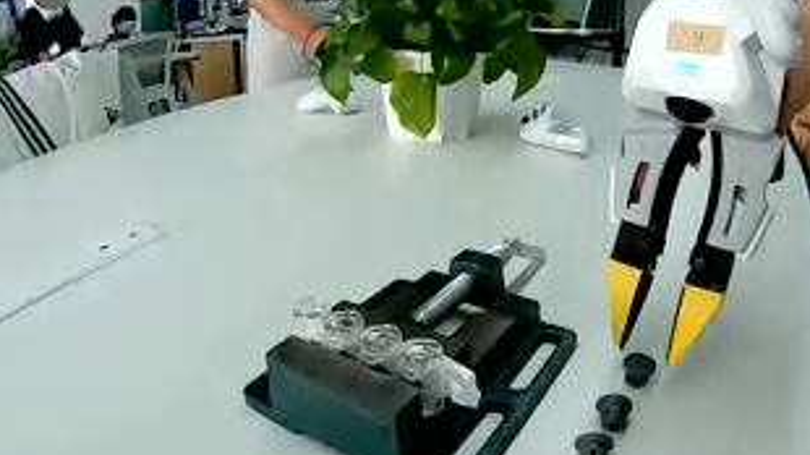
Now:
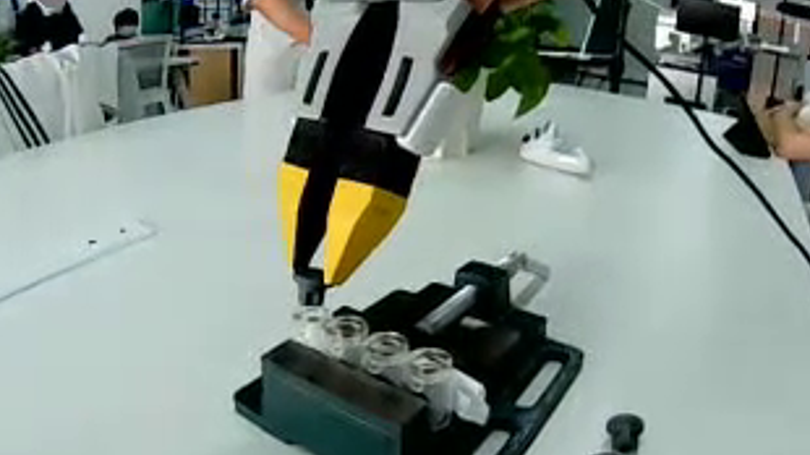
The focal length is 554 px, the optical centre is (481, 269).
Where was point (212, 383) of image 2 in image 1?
[222, 379]
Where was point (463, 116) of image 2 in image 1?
[462, 100]
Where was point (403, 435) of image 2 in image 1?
[398, 423]
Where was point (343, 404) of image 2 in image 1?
[343, 395]
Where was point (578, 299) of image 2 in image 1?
[572, 280]
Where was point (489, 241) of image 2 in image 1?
[485, 226]
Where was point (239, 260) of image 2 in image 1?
[245, 257]
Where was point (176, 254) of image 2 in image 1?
[185, 255]
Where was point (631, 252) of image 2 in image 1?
hidden
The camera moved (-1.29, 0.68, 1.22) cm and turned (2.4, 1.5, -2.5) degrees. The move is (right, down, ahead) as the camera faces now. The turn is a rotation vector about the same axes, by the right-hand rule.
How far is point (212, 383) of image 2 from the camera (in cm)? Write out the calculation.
In image 1: (222, 379)
Lens distortion: too large to triangulate
Depth by eye ≈ 27.0 cm
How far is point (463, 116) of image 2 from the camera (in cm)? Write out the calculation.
In image 1: (462, 100)
Lens distortion: small
With the camera's turn undone = (462, 100) rotated by (-2.4, -1.5, 2.5) degrees = (455, 124)
Shift in x = 455 − 463 = -8 px, too small to triangulate
Depth by eye ≈ 73.3 cm
